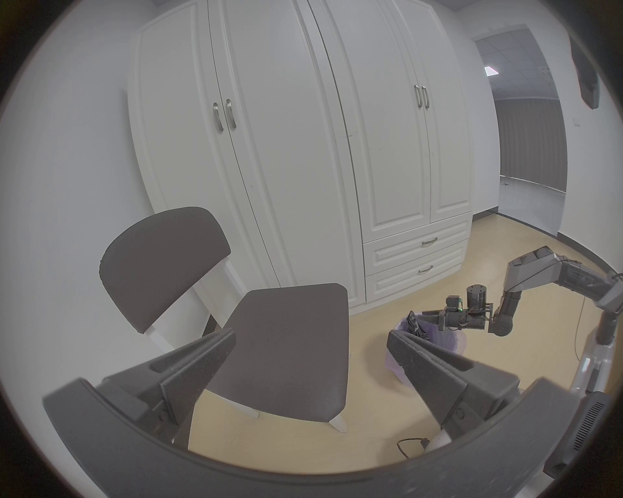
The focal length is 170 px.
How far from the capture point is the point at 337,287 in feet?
1.718

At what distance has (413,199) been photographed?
2.232ft

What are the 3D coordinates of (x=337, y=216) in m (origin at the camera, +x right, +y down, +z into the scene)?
(0.105, -0.133, 0.653)

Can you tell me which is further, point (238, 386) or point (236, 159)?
point (236, 159)

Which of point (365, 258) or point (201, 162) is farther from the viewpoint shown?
point (365, 258)

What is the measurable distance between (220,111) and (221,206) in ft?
1.096

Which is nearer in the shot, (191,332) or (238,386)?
(238,386)

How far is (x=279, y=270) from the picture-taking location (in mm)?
708

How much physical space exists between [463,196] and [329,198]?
2.644ft

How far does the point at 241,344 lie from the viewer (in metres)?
0.390

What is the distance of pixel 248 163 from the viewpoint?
51.6 centimetres

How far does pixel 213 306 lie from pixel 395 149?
3.510ft

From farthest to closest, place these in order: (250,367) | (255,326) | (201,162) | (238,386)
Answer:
(201,162) > (255,326) > (250,367) > (238,386)

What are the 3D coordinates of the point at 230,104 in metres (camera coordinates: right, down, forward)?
(-0.268, -0.483, 0.417)

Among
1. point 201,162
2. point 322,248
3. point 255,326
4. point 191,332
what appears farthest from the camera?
point 191,332

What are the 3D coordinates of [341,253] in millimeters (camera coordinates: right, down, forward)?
(134, 17, 727)

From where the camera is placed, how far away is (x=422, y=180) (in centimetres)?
64.8

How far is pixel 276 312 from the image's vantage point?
477mm

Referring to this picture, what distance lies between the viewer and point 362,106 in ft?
1.607

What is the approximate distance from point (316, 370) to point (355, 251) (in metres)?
0.534

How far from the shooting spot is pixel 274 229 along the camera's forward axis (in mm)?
630

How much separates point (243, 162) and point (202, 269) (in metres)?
0.371

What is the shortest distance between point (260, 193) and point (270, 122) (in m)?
0.249
